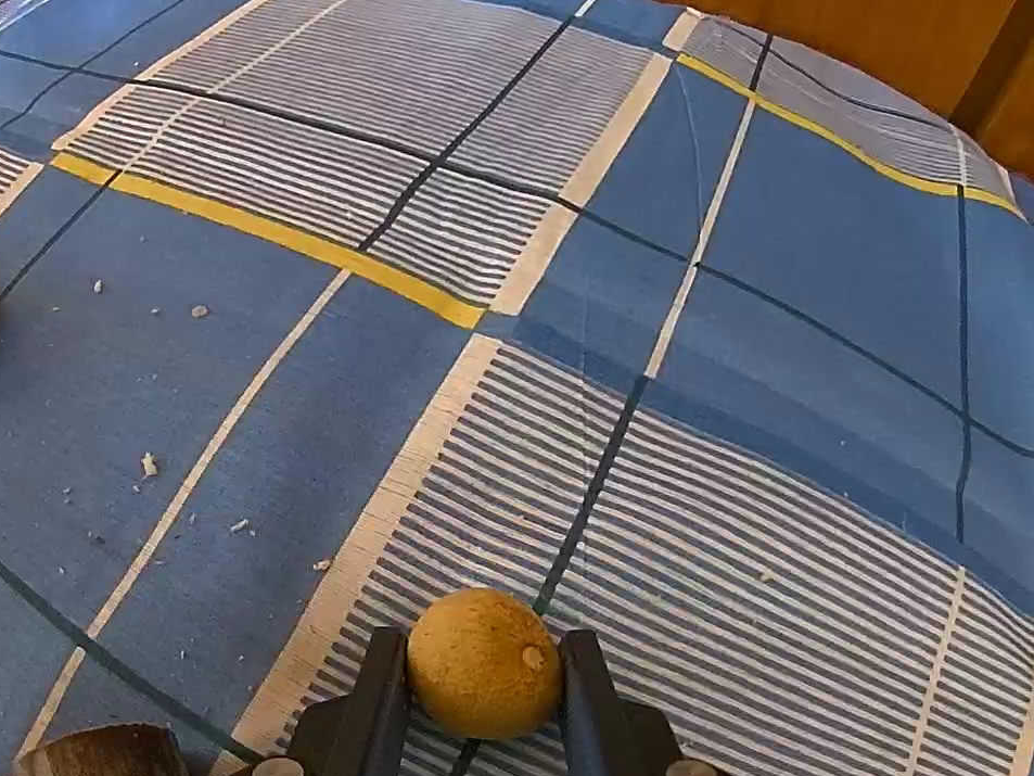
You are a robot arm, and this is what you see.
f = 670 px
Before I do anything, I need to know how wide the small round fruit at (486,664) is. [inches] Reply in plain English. A gripper closing on the small round fruit at (486,664) needs an opening of about 1.0 in.
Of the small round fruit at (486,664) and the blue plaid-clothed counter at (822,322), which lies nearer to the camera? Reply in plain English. Of the two, the small round fruit at (486,664) and the blue plaid-clothed counter at (822,322), the one nearest the camera is the small round fruit.
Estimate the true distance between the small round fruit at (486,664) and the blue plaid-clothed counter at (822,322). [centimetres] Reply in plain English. From the small round fruit at (486,664) to the blue plaid-clothed counter at (822,322) it is 13.4 cm.
